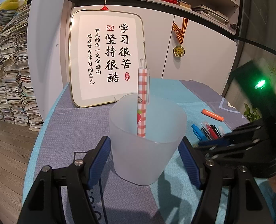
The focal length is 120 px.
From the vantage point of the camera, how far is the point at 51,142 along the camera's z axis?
161 millimetres

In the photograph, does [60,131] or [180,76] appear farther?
[180,76]

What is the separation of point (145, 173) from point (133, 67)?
0.246 m

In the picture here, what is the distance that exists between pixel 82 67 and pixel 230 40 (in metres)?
0.863

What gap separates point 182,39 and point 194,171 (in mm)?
636

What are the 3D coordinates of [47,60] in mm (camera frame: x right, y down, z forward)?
(-453, -243, 436)

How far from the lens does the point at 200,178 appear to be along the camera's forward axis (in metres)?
0.065

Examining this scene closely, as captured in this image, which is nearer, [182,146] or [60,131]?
[182,146]

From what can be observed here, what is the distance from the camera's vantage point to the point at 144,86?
0.106 metres

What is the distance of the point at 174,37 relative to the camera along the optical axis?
20.39 inches

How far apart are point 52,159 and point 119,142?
12.7 cm

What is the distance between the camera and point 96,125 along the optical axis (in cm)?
21.5

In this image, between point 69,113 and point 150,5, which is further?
point 150,5

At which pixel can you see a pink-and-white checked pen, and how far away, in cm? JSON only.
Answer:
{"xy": [142, 104], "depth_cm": 11.3}

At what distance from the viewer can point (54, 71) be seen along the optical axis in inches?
18.84

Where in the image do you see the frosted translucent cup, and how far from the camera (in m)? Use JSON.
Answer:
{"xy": [147, 146], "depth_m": 0.087}

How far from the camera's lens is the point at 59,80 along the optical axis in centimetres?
51.0

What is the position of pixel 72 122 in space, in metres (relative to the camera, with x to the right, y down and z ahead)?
(-0.126, 0.021, 0.208)

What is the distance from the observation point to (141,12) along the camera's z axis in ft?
1.398
